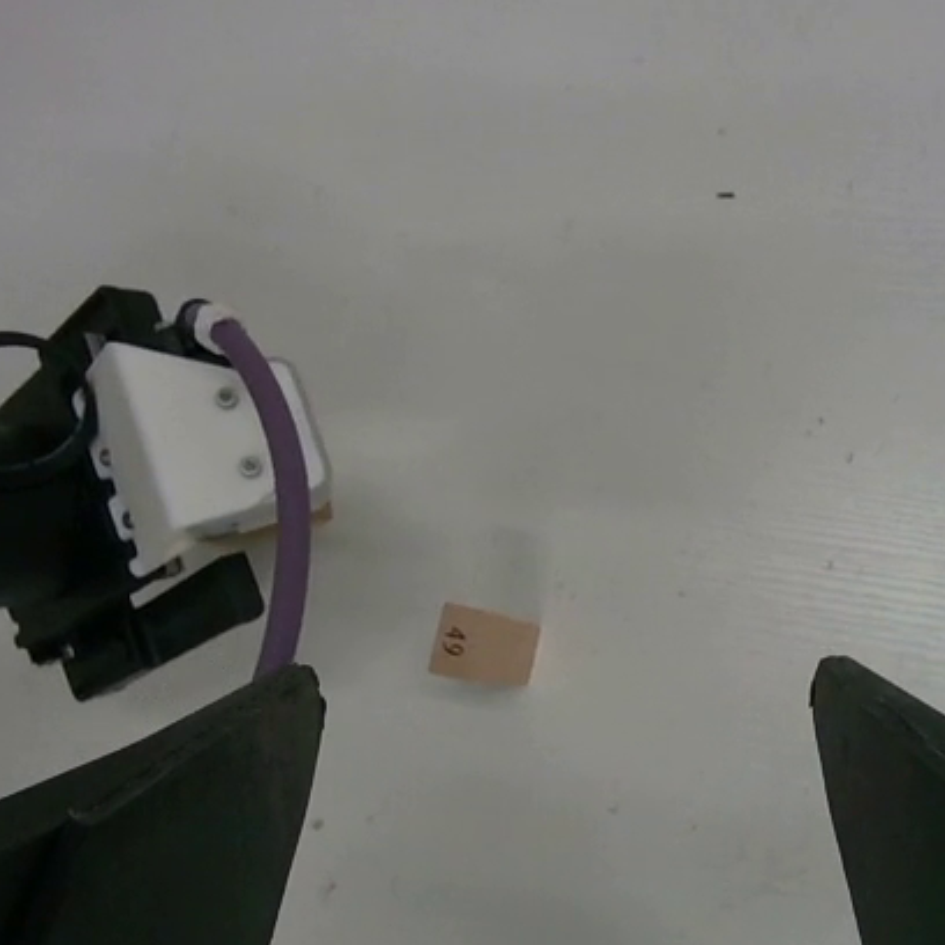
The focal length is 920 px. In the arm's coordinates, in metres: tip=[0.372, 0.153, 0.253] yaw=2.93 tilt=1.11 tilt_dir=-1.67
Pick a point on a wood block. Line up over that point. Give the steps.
Wood block: pixel (482, 647)
Where the gripper would land: (706, 732)
Error right in the picture ≈ -0.069 m
Error up in the picture ≈ 0.028 m
Picture right, in the arm's axes = (cos(yaw), sin(yaw)) = (cos(2.93), sin(2.93)) = (-0.978, 0.210)
Picture up, in the arm's axes = (-sin(yaw), cos(yaw)) = (-0.210, -0.978)
Move = error right × picture right + error up × picture up = -0.069 × (-0.978, 0.210) + 0.028 × (-0.210, -0.978) = (0.062, -0.042) m
Goal = tip + move = (0.372, 0.153) + (0.062, -0.042) = (0.434, 0.111) m
Length of the move = √(0.062² + (-0.042)²) = 0.075 m
Lined up already (within 0.02 m)? 0.075 ≥ 0.02, so no
